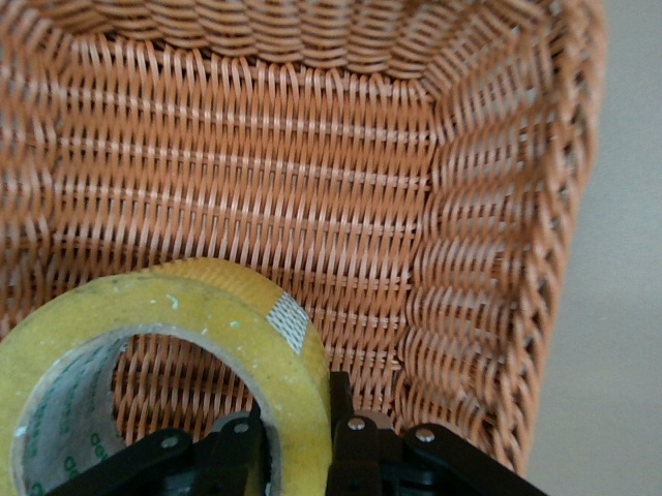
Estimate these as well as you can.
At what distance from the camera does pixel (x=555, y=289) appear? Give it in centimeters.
13.5 cm.
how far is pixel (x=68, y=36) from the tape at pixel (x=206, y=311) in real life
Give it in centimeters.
15.4 cm.
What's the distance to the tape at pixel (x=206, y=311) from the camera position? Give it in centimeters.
11.6 cm.
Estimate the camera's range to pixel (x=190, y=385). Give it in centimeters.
20.0 cm.
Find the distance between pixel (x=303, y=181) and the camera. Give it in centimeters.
19.7 cm.
